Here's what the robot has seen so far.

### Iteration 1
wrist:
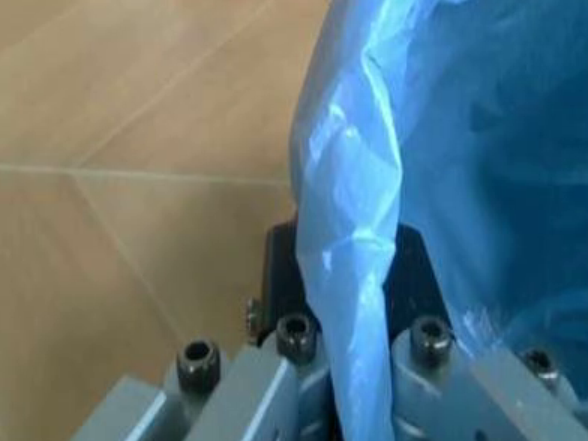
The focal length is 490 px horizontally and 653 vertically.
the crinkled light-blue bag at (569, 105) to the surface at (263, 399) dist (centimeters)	19.0

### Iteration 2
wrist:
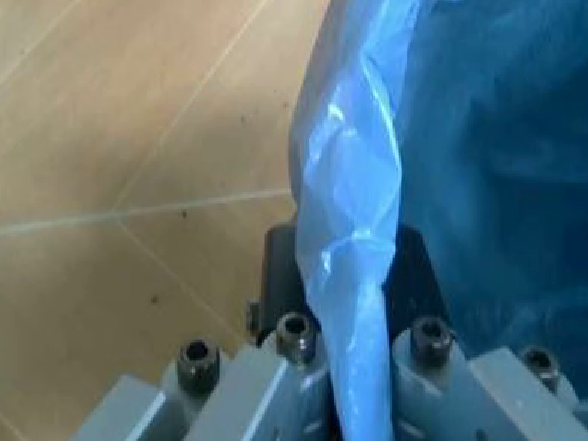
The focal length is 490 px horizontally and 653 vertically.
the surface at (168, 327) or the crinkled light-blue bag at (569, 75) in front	crinkled light-blue bag at (569, 75)
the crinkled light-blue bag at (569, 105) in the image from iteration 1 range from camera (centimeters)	20.7
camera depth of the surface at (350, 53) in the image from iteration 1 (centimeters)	8.6

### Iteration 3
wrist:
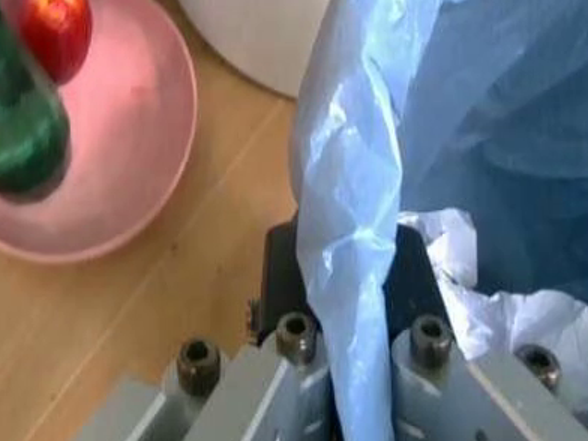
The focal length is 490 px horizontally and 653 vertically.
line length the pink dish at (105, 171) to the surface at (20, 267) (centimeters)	8.9

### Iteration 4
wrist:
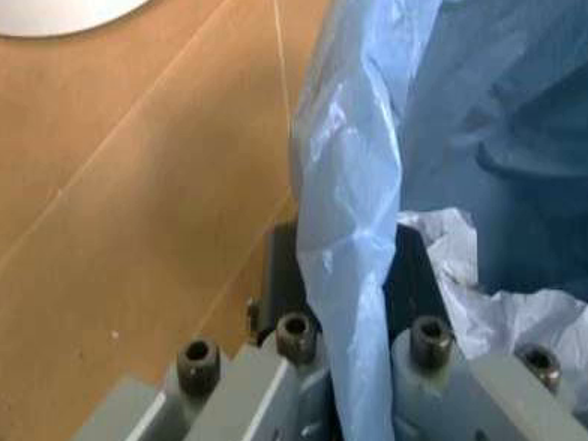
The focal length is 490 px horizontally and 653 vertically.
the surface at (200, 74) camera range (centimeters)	45.8
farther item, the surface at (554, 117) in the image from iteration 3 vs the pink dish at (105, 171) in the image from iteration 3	pink dish at (105, 171) in the image from iteration 3

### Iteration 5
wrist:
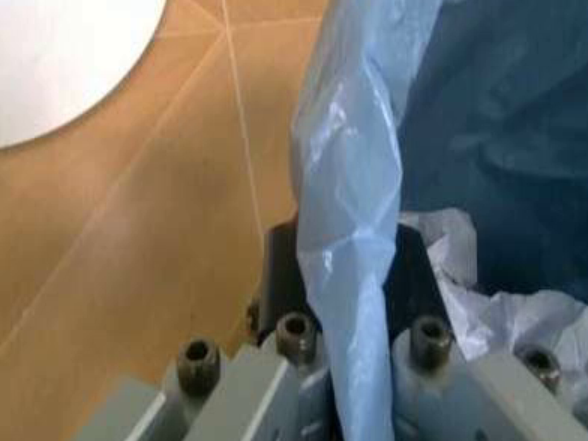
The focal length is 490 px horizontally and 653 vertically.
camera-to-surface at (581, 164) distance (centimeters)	21.7
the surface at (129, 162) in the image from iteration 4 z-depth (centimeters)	42.4
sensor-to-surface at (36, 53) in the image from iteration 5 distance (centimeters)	36.8
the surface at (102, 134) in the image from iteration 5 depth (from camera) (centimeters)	45.4
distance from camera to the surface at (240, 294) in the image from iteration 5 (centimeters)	43.1
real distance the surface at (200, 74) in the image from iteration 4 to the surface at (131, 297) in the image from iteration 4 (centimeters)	16.9
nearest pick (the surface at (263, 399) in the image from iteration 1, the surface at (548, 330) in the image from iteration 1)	surface at (263, 399) in the image from iteration 1
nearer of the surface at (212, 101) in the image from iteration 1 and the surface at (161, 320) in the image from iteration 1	surface at (161, 320) in the image from iteration 1
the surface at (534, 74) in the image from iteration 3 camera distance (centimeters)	20.7
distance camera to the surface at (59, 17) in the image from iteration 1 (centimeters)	55.1
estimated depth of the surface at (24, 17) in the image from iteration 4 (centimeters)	41.7
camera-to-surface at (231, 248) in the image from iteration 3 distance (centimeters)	43.6
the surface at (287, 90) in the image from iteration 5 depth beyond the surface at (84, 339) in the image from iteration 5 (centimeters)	9.9
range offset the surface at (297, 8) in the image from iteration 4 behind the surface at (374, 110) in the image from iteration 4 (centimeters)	40.9
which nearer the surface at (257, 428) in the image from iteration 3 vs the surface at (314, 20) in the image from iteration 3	surface at (257, 428) in the image from iteration 3
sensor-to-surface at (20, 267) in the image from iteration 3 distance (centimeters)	39.4
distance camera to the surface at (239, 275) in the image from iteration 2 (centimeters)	44.2
